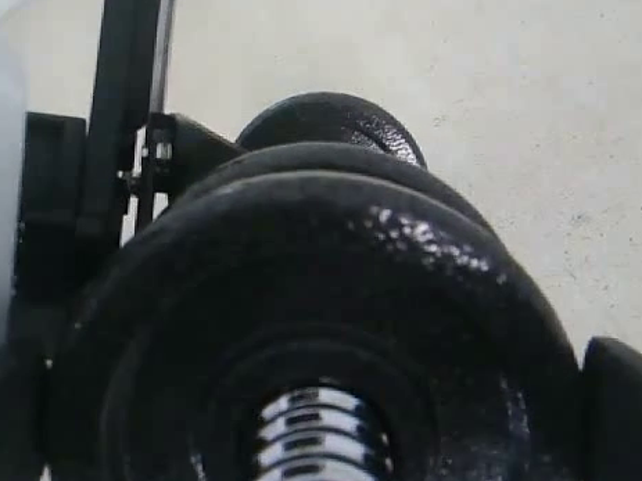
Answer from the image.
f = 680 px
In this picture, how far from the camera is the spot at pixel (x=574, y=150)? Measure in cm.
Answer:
Around 32.9cm
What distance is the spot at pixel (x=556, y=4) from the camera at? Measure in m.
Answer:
Around 0.381m
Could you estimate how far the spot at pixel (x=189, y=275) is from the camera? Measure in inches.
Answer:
Around 3.8in
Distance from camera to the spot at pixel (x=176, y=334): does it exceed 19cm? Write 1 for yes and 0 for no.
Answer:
0
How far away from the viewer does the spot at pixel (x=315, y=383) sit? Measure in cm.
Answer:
Around 10.0cm
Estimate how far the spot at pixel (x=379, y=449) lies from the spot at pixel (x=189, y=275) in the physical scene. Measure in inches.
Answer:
Around 1.4in
